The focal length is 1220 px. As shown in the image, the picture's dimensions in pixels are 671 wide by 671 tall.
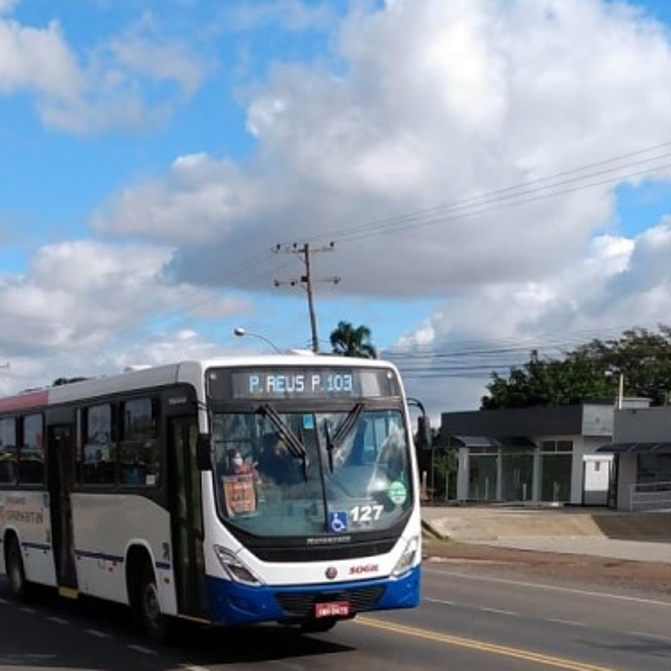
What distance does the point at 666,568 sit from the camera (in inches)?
1084

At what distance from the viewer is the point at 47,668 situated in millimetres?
12393

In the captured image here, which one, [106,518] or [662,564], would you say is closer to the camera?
[106,518]

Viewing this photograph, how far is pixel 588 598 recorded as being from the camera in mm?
20338

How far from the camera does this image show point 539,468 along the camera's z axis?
201ft

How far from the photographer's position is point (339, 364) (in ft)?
42.9

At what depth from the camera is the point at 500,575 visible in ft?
83.5

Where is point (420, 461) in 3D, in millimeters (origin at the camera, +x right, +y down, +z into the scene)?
(936, 1393, 13387)

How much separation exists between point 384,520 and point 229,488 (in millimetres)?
1664

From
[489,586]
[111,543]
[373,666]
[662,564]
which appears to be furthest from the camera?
[662,564]

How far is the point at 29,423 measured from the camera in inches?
693

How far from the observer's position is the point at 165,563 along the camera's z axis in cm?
1301

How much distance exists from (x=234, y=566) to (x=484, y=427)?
2070 inches

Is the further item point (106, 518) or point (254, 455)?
point (106, 518)

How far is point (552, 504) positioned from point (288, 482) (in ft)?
162

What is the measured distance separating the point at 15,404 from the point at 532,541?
23657 millimetres

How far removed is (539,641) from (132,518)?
4.96 meters

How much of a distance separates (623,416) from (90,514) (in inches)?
1661

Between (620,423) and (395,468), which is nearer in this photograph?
(395,468)

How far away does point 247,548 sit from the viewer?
11854 mm

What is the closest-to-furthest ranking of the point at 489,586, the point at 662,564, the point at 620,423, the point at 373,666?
the point at 373,666
the point at 489,586
the point at 662,564
the point at 620,423

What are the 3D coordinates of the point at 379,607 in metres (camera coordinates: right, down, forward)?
(0.45, 2.82, 12.45)

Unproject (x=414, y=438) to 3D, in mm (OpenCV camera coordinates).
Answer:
(867, 1124, 13248)
